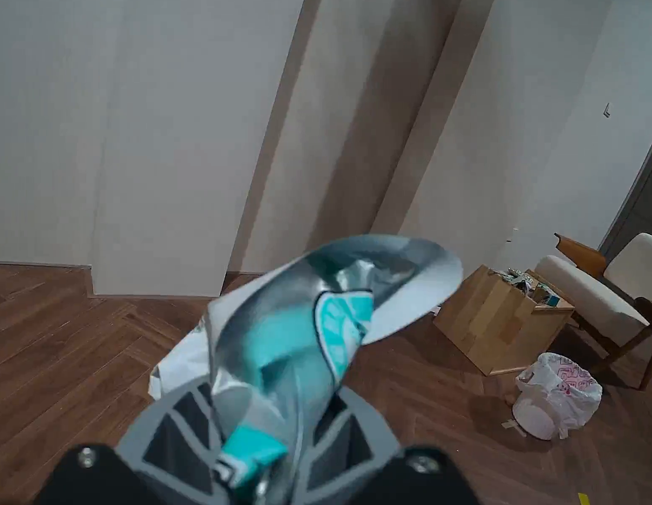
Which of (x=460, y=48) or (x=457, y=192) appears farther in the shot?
(x=457, y=192)

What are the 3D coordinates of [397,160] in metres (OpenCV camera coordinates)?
(0.343, -0.436, 1.982)

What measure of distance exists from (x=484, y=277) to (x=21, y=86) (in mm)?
1900

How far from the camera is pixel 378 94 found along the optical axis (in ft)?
5.746

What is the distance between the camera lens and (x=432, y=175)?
6.136ft

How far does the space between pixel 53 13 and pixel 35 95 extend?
25.9cm

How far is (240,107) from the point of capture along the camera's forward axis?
4.244 ft

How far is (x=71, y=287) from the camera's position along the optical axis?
1328 mm

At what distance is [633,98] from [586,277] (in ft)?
5.124

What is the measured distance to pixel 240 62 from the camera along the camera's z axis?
1.221 metres

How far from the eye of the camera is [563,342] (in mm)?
2477

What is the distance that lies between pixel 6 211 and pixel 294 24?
1.161m

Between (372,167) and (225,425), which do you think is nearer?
(225,425)

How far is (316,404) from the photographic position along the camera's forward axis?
0.099 m

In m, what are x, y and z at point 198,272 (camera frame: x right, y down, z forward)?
(-0.480, 0.075, 1.516)

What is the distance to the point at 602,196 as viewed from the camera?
3215 mm

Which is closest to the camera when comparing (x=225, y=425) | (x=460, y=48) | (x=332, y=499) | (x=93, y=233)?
(x=332, y=499)

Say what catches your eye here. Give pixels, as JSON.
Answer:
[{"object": "crumpled teal-and-clear plastic blister pack", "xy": [297, 341]}]
